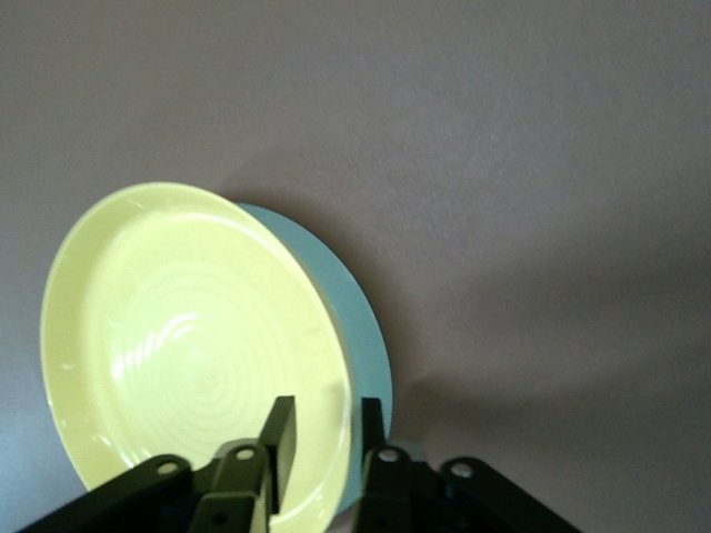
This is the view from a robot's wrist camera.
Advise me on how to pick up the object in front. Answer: Grip it gently but firmly by the rim, taking care not to knock whatever is behind it.
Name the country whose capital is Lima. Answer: Lima is the capital of Peru.
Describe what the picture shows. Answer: A pale yellow-green plate overlaps a light blue plate against a plain grey surface, with the black jaws of a gripper at the bottom edge.
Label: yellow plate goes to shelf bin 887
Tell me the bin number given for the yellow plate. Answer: The yellow plate goes to bin 887.
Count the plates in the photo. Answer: There are two plates.
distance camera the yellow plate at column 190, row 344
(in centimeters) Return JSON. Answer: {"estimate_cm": 23.7}
